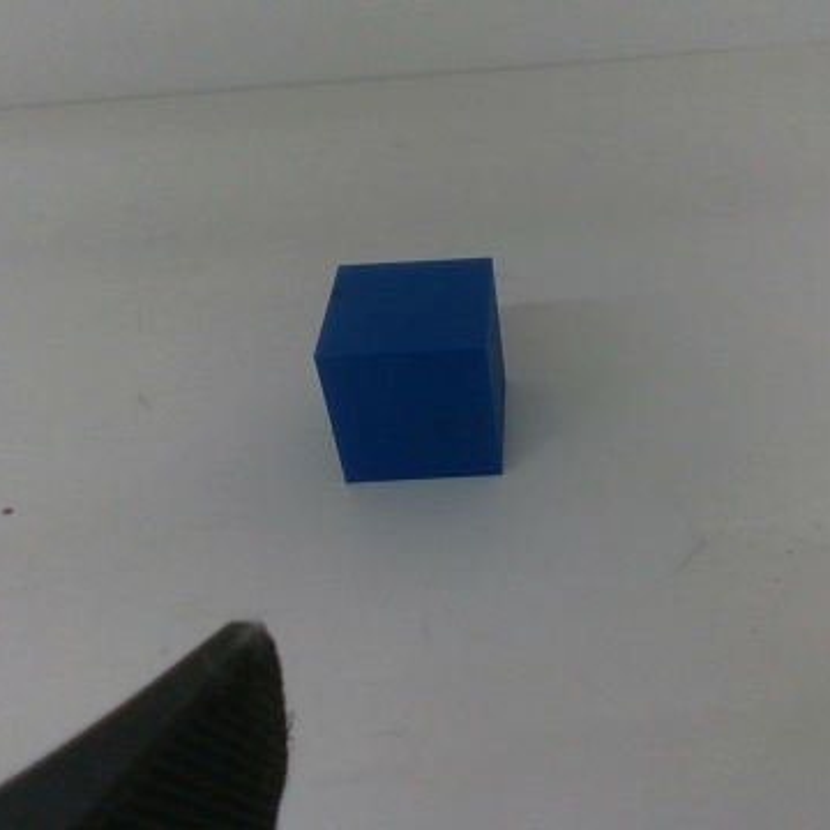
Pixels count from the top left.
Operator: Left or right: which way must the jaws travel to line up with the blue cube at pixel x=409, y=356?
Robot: left
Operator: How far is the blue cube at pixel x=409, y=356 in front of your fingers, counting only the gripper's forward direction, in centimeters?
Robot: approximately 18.8 centimeters
